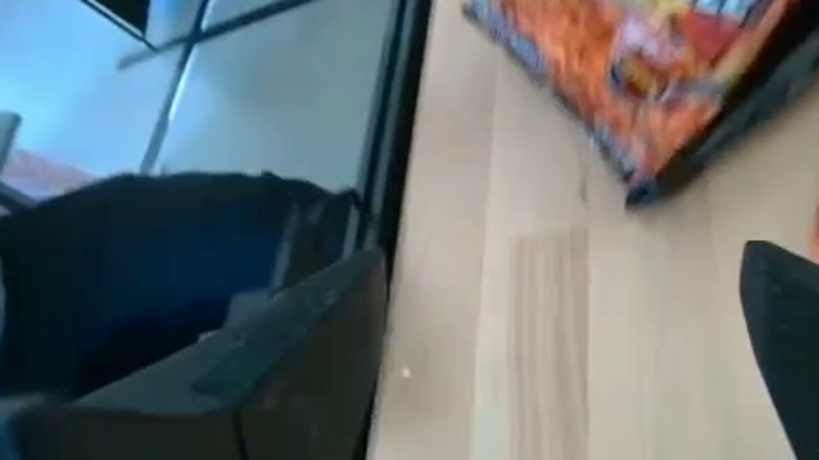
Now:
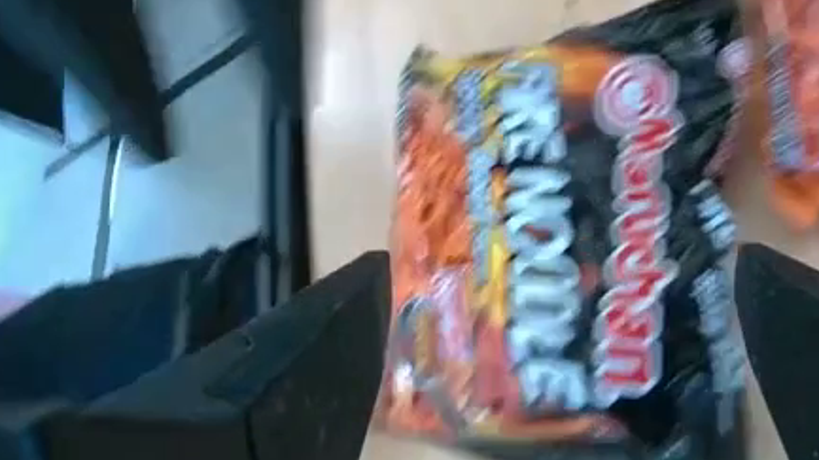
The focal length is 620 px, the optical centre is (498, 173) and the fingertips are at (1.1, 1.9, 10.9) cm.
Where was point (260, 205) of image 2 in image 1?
[361, 160]
